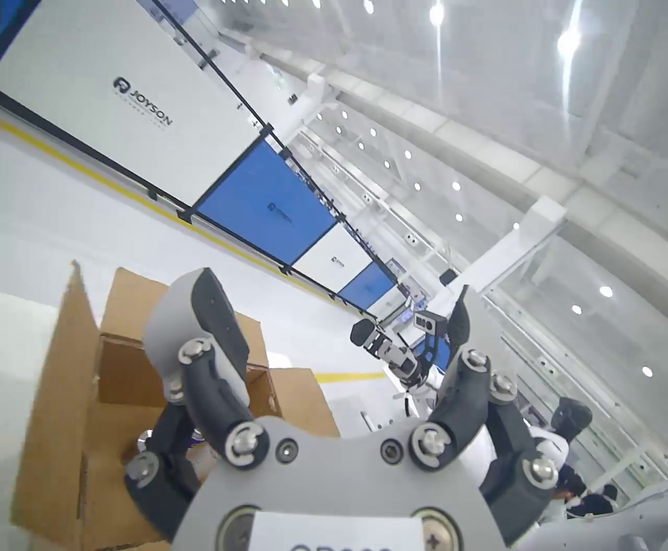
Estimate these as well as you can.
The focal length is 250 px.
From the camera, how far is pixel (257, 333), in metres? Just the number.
0.58
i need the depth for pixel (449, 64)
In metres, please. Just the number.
8.17
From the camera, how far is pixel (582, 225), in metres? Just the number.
6.57
